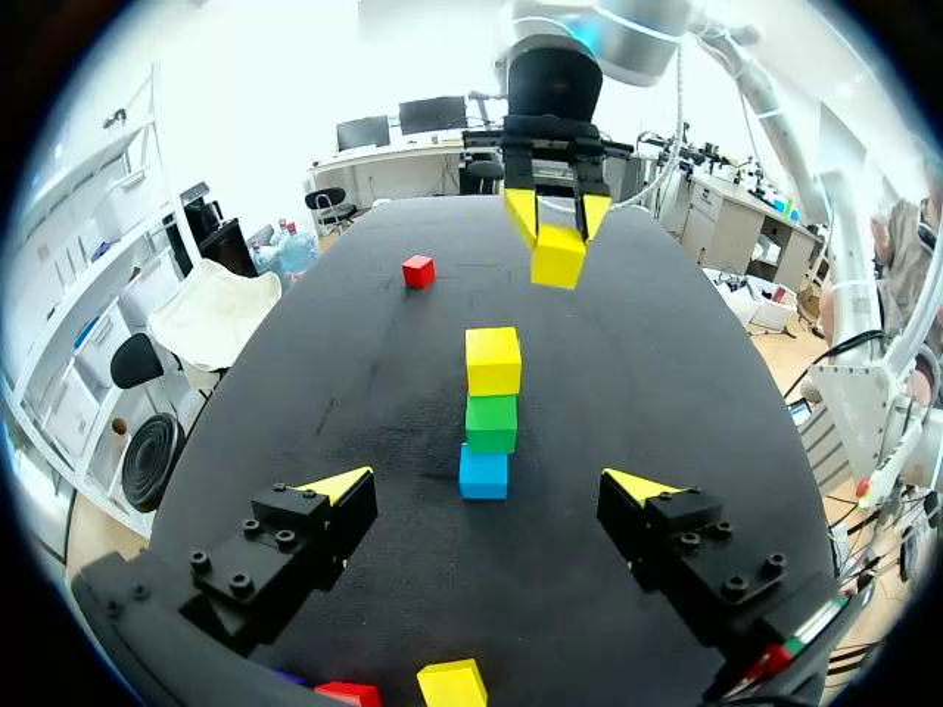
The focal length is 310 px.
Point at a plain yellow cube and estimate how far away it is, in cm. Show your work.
Location: (492, 349)
Edges: (493, 329), (493, 395)
Apparent size = 395 - 329 = 66 px
True size ≈ 4.1 cm
Depth = focal length × true size / apparent size = 310 × 4.1 / 66 = 19.3 cm
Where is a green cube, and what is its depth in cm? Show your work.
Location: (489, 416)
Edges: (491, 396), (491, 452)
Apparent size = 452 - 396 = 56 px
True size ≈ 3.6 cm
Depth = focal length × true size / apparent size = 310 × 3.6 / 56 = 19.9 cm
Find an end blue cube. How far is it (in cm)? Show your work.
Location: (482, 472)
Edges: (460, 471), (507, 471)
Apparent size = 507 - 460 = 47 px
True size ≈ 3.0 cm
Depth = focal length × true size / apparent size = 310 × 3.0 / 47 = 19.8 cm
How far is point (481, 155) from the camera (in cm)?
205.6
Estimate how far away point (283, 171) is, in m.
1.888
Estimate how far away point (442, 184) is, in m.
2.743
